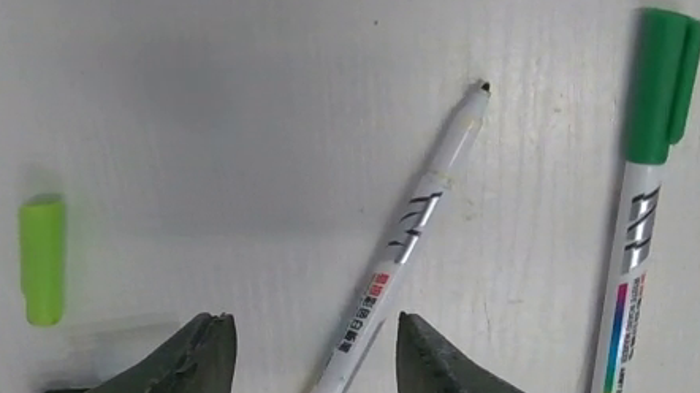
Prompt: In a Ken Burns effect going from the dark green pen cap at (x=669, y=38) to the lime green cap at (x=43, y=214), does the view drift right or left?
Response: left

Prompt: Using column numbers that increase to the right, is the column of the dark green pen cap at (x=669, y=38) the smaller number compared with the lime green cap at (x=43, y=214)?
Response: no

